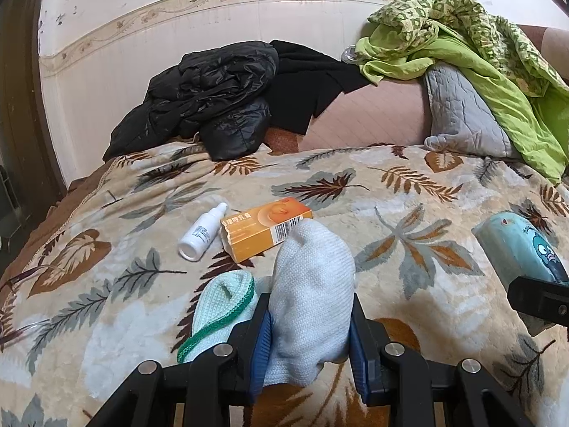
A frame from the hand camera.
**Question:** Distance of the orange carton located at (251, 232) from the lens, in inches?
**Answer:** 10.6 inches.

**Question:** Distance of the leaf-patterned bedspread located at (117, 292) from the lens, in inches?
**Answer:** 8.1 inches.

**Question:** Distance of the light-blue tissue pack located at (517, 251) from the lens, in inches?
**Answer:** 4.2 inches.

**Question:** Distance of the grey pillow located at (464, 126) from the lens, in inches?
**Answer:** 20.4 inches.

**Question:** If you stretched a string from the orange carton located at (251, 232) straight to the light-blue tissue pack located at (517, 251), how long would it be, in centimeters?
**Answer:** 24.0 centimeters.

